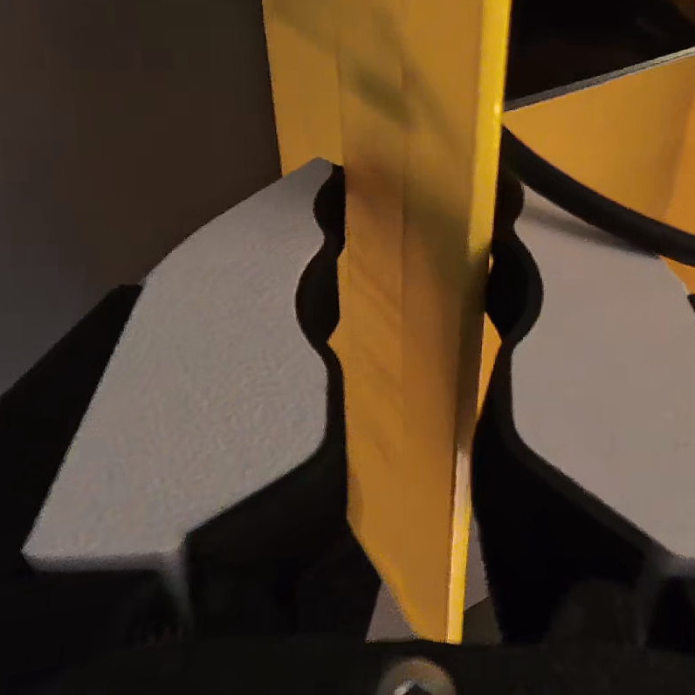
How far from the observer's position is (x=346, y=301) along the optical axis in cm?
15.9

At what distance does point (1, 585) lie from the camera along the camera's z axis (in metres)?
0.069

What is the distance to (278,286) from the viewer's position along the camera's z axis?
0.095 metres

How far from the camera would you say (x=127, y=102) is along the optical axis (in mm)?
162

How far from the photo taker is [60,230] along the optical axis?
17.5 cm

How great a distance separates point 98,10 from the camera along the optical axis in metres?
0.147

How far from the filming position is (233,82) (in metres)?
0.171

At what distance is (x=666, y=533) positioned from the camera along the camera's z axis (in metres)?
0.067
